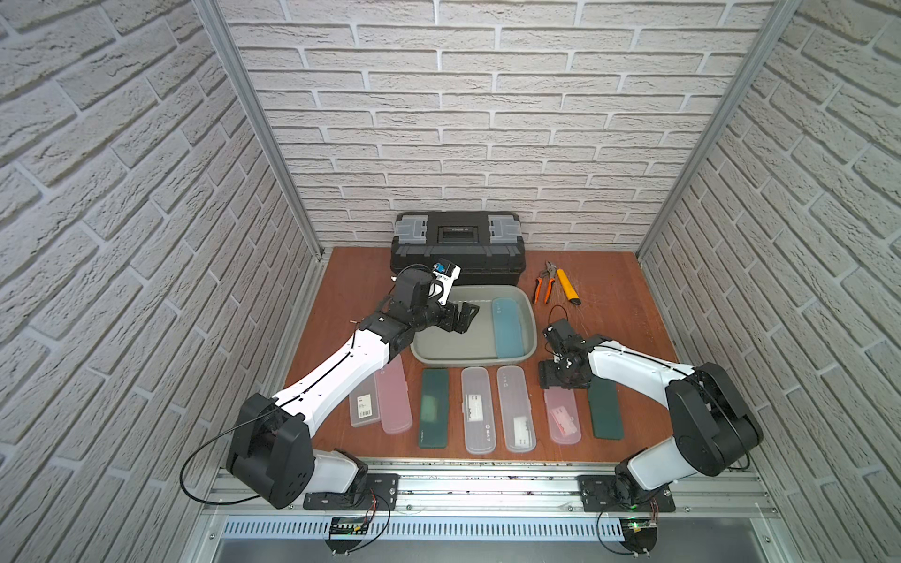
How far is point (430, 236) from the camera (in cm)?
103.6
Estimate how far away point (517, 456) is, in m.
0.806
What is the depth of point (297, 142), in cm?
95.8
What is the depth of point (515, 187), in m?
1.070
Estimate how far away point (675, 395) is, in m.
0.462
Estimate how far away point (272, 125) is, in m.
0.917
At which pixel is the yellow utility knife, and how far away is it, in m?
(571, 294), 1.097 m
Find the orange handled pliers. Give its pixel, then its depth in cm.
(549, 272), 116.6 cm
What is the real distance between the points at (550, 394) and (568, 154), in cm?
67.8
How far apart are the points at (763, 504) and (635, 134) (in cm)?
93.8
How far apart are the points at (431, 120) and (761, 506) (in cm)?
119.3
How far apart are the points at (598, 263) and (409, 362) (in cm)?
74.4
